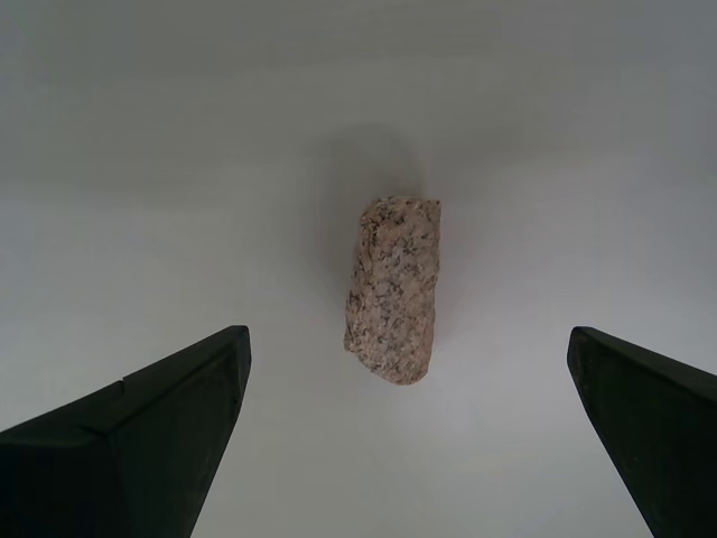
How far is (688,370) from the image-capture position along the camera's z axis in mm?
78

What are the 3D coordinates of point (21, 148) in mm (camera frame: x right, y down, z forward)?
(-118, -44, 149)

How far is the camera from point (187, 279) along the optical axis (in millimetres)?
163

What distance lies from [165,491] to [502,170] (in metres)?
0.132

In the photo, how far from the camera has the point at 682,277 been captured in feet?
0.524

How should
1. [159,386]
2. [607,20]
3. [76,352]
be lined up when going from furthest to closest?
[76,352], [607,20], [159,386]

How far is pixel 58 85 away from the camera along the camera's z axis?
5.63 inches

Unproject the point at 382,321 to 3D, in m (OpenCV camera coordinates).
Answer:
(0.005, 0.013, 0.127)

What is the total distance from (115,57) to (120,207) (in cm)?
4.9

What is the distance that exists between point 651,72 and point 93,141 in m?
0.185

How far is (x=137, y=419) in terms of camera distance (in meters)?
0.063

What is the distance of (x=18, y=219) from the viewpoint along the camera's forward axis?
0.515 feet

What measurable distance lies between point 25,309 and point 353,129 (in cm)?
14.2

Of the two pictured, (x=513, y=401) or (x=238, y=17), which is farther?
(x=513, y=401)

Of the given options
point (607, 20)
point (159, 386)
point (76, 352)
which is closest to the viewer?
point (159, 386)

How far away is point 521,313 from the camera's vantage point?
16.5 cm

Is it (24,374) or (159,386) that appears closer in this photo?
(159,386)

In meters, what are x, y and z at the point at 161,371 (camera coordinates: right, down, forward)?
(-0.036, 0.017, 0.078)

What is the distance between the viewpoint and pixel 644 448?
8.1 centimetres

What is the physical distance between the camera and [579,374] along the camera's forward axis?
0.334 feet

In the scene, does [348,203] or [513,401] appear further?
[513,401]

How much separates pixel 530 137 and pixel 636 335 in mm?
87

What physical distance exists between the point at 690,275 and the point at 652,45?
0.081 meters
